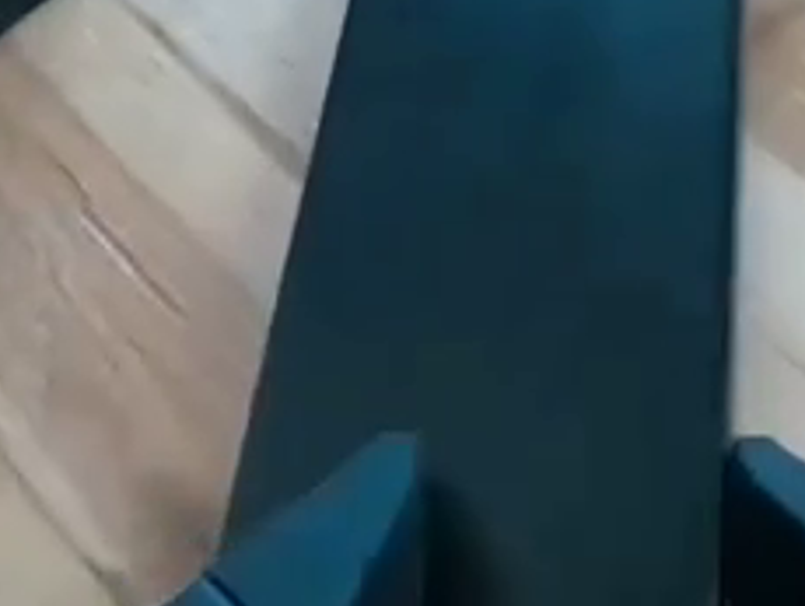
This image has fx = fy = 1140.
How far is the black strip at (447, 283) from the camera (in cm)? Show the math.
True span ≈ 4.9 cm
Edge pixels: (286, 278), (731, 294)
Span in pixels = √((731 - 286)² + (294 - 278)²) = 445 px
Distance from the camera = focal length × true span / span in pixels = 1140 × 4.9 / 445 = 12.6 cm
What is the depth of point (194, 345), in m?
0.14
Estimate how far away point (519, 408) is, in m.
0.12
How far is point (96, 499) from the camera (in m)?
0.13
